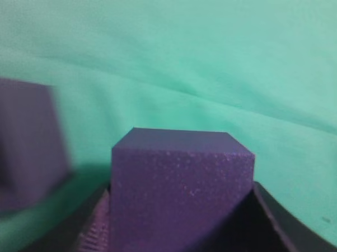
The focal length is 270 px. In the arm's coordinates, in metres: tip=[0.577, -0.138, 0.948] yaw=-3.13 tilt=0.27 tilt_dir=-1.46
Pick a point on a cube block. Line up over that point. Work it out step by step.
Cube block: pixel (179, 191)
Going straight down, the gripper lands at: (177, 181)
Offset right in the picture ≈ 0.001 m
Offset up in the picture ≈ 0.001 m
Picture right, in the arm's axes = (cos(yaw), sin(yaw)) = (cos(-3.13), sin(-3.13)) = (-1.000, -0.012)
Picture up, in the arm's axes = (-sin(yaw), cos(yaw)) = (0.012, -1.000)
Move = offset right × picture right + offset up × picture up = 0.001 × (-1.000, -0.012) + 0.001 × (0.012, -1.000) = (-0.001, -0.001) m
New position = tip + move = (0.577, -0.138) + (-0.001, -0.001) = (0.576, -0.139) m
Length of the move = √((-0.001)² + (-0.001)²) = 0.001 m
Lined up already (within 0.02 m)? 0.001 < 0.02, so yes
